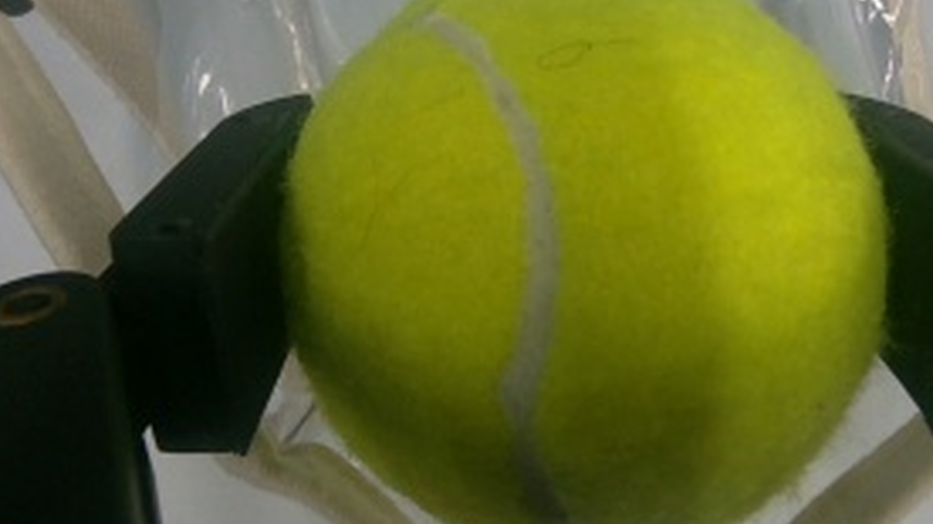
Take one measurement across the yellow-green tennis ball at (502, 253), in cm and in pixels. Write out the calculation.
Actual size ≈ 6.5 cm
Opposite edges: (289, 253), (883, 253)
Size in pixels = 883 − 289 = 594 px
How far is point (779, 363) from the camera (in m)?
0.070
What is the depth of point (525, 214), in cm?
6.8
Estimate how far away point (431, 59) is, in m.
0.078
